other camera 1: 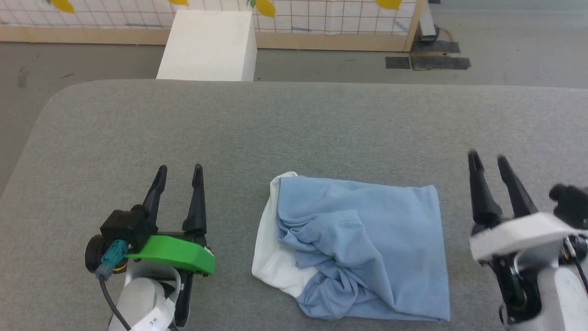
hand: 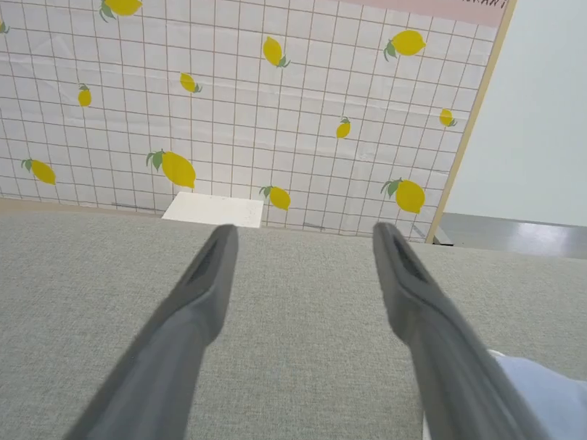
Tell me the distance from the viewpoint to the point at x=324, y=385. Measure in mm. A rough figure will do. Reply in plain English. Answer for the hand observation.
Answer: It's about 233mm away.
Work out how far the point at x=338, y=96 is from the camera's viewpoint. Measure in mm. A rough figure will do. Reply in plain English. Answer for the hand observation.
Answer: Roughly 791mm from the viewpoint.
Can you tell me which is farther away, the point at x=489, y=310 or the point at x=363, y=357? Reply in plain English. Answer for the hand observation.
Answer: The point at x=489, y=310, I'd say.
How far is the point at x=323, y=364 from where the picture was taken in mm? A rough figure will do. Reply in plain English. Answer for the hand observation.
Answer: Estimated at 246mm.
